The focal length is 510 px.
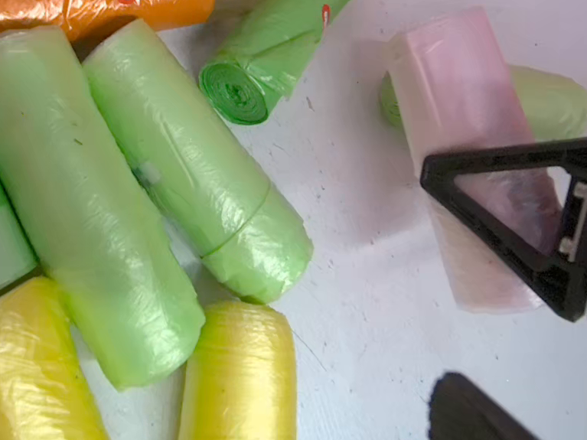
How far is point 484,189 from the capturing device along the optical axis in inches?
10.23

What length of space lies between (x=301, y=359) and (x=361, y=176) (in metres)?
0.111

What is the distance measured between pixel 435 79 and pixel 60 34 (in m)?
0.177

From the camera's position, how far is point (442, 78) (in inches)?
10.37

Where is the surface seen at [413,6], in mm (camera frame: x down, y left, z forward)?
(-152, -88, 400)

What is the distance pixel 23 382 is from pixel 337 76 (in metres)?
0.251

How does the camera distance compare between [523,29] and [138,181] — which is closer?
[138,181]

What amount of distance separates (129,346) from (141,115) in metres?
0.090

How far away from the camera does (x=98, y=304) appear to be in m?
0.199

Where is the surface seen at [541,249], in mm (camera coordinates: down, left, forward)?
(8, -101, 258)

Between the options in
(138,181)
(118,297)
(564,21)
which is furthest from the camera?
(564,21)

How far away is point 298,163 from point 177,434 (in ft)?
0.494

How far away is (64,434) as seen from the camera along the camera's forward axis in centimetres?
18.7

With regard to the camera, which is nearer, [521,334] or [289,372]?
[289,372]

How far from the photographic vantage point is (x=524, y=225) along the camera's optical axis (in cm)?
25.9

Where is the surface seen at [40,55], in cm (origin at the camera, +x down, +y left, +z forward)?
(-6.0, 10.0, 18.2)

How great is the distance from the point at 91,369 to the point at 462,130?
7.90 inches

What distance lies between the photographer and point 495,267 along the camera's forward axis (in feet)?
0.879

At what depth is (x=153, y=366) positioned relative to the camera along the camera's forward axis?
20.9cm

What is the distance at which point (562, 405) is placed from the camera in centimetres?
41.9

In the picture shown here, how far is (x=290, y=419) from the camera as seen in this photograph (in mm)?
242

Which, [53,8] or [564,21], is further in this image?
[564,21]

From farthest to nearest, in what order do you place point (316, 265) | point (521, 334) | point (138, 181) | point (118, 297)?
point (521, 334), point (316, 265), point (138, 181), point (118, 297)
